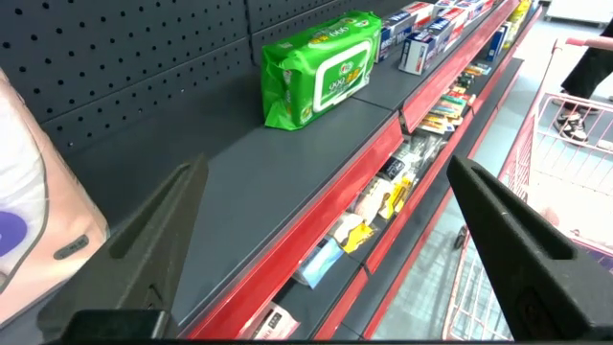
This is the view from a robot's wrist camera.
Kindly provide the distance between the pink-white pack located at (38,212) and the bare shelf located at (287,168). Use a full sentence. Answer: Between the pink-white pack located at (38,212) and the bare shelf located at (287,168), the distance is 23.4cm.
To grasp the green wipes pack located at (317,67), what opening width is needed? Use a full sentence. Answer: The physical width of the green wipes pack located at (317,67) comes out to 10.9cm.
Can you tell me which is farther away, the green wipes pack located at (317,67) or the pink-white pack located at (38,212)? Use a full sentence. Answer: As for the green wipes pack located at (317,67) and the pink-white pack located at (38,212), the farther away is the green wipes pack.
